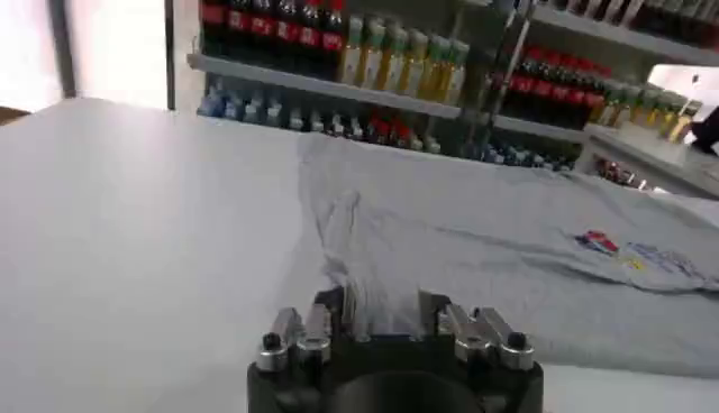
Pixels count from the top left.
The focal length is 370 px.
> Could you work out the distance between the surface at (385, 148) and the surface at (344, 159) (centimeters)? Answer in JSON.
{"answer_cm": 9.2}
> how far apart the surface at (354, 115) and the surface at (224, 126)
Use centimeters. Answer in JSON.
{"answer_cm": 102.0}
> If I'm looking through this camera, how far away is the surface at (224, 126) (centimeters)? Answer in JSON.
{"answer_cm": 45.5}
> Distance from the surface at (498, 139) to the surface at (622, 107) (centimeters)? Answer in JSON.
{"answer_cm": 44.9}
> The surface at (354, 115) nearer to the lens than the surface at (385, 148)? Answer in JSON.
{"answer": false}
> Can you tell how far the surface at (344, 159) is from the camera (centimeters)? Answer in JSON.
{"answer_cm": 43.8}
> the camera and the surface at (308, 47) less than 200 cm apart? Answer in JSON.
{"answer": true}
